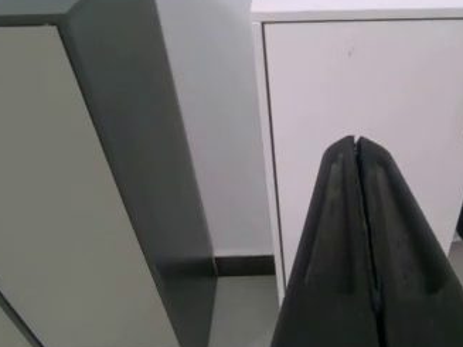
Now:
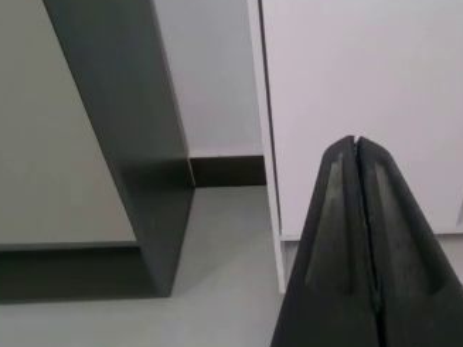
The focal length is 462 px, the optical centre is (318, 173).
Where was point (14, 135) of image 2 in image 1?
[99, 291]
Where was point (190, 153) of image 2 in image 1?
[214, 252]
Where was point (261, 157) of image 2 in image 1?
[271, 256]
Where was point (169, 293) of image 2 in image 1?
out of view
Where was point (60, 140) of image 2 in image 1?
[131, 294]
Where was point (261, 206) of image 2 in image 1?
[272, 296]
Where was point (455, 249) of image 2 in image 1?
hidden
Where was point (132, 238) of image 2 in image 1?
out of view
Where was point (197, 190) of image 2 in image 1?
[219, 280]
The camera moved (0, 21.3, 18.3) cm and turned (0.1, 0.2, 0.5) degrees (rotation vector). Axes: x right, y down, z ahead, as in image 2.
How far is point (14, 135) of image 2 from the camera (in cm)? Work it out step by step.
Same point in image 1: (99, 291)
Lens distortion: small
Corrected for the turn = (99, 291) rotated by (-0.1, -0.2, -0.5) degrees = (98, 294)
Disparity in y = 294 − 135 = 159 px
Pixels from centre = 294 − 173 = 121 px
Depth = (focal length × move down − pixels from centre × move ahead) ÷ disparity = (462 × 21.3 − 121 × 18.3) ÷ 159 = (9840.6 − 2214.3) ÷ 159 = 7626.3 ÷ 159 = 48.0 cm
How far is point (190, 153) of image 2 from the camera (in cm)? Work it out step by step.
Same point in image 1: (214, 252)
Lens distortion: small
Corrected for the turn = (214, 252) rotated by (-0.1, -0.2, -0.5) degrees = (213, 254)
Disparity in y = 254 − 153 = 101 px
Pixels from centre = 254 − 173 = 81 px
Depth = (focal length × move down − pixels from centre × move ahead) ÷ disparity = (462 × 21.3 − 81 × 18.3) ÷ 101 = (9840.6 − 1482.3) ÷ 101 = 8358.3 ÷ 101 = 82.8 cm
